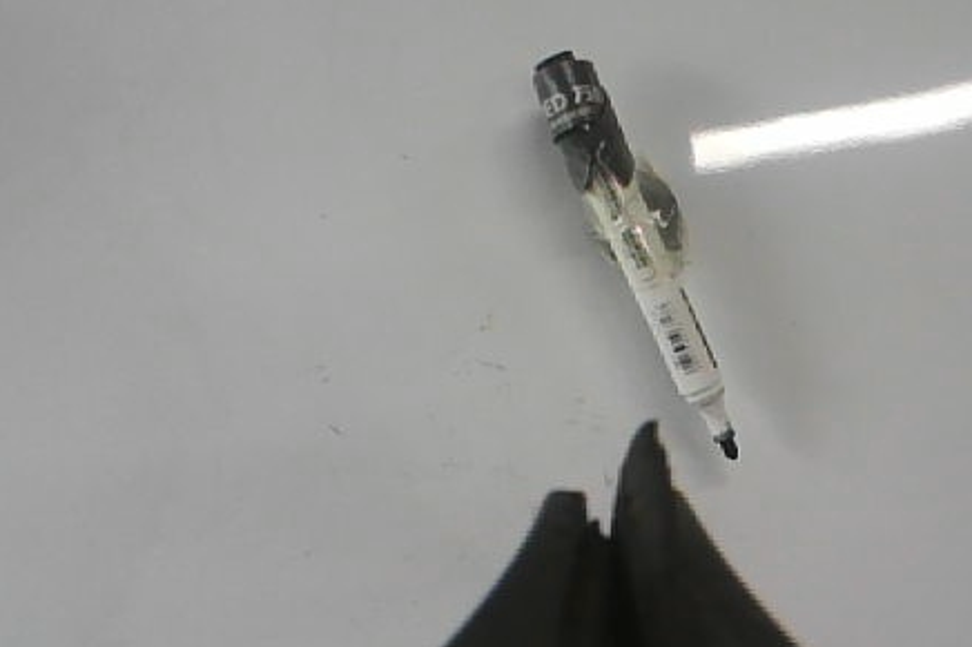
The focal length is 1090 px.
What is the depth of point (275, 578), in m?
0.37
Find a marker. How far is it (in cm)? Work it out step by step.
Pixel: (634, 217)
Edges: (554, 56), (724, 395)
Size in pixels = sqrt((724 - 554)^2 + (395 - 56)^2) = 379 px
True size ≈ 11.6 cm
Depth = focal length * true size / size in pixels = 1090 * 11.6 / 379 = 33.4 cm
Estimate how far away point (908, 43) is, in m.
0.35
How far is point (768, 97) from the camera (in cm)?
35.3
